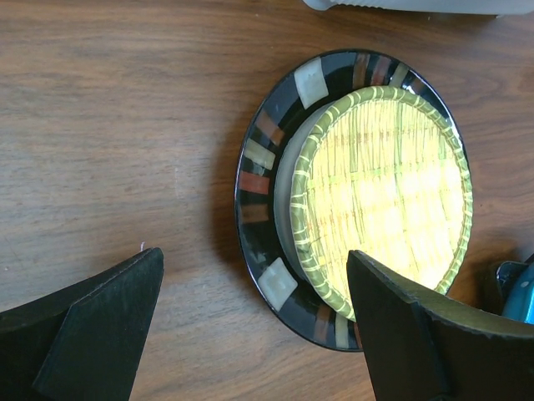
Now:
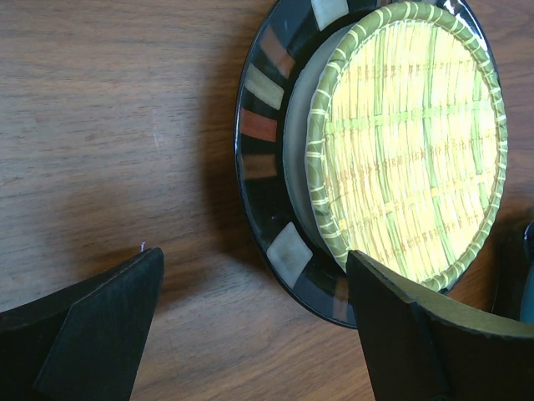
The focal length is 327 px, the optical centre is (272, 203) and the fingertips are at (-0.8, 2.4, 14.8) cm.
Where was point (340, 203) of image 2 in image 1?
[320, 243]
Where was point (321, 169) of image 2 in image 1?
[303, 216]
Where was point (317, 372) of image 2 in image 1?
[305, 391]
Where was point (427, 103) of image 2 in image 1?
[398, 161]
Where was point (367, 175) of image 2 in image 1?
[345, 221]
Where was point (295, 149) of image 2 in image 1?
[284, 200]
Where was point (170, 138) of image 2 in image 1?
[187, 189]
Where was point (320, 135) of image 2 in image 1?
[302, 190]
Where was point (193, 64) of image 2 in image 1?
[208, 133]
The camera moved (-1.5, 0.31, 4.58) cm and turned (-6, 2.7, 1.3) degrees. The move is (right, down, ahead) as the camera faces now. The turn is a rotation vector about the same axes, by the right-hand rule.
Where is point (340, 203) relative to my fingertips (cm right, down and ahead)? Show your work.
In image 1: (320, 243)
Lens distortion: small
Corrected for the turn = (320, 243) rotated by (6, -2.7, -1.3) degrees = (305, 208)
Parallax in x = 305 − 340 = -35 px
Pixels from centre = 305 − 272 = 33 px
Depth = (focal length × move right − pixels from centre × move ahead) / parallax = (327 × (-1.5) − 33 × 4.58) / (-35) = (-490.5 − 151.14) / (-35) = -641.64 / (-35) = 18.3 cm
Right of the camera = (x − centre x) × depth / focal length = (340 − 272) × 18.3 / 327 = 3.8 cm
Down from the camera = (y − centre y) × depth / focal length = (203 − 203) × 18.3 / 327 = 0.0 cm
Offset = (right, down, depth) − fingertips = (3.8, 0.0, 18.3) − (-0.8, 2.4, 14.8) = (4.6, -2.4, 3.5) cm
Would closing now pinch that exact spot? no
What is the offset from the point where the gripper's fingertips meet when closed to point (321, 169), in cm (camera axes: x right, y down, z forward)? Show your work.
In image 1: (303, 216)
Lens distortion: small
Corrected for the turn = (303, 216) rotated by (6, -2.7, -1.3) degrees = (287, 181)
Parallax in x = 287 − 321 = -34 px
Pixels from centre = 287 − 272 = 15 px
Depth = (focal length × move right − pixels from centre × move ahead) / parallax = (327 × (-1.5) − 15 × 4.58) / (-34) = (-490.5 − 68.7) / (-34) = -559.2 / (-34) = 16.4 cm
Right of the camera = (x − centre x) × depth / focal length = (321 − 272) × 16.4 / 327 = 2.5 cm
Down from the camera = (y − centre y) × depth / focal length = (169 − 203) × 16.4 / 327 = -1.7 cm
Offset = (right, down, depth) − fingertips = (2.5, -1.7, 16.4) − (-0.8, 2.4, 14.8) = (3.3, -4.1, 1.6) cm
Would closing now pinch that exact spot? no
